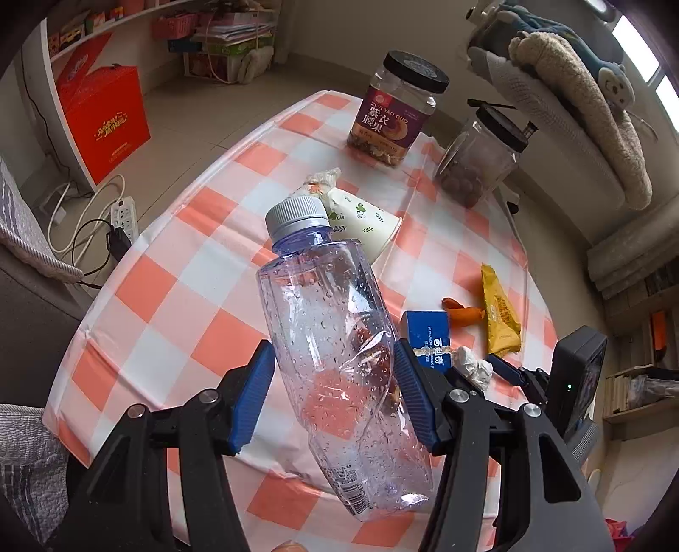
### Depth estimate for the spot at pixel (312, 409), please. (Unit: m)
0.108 m

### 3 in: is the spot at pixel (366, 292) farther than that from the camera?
Yes

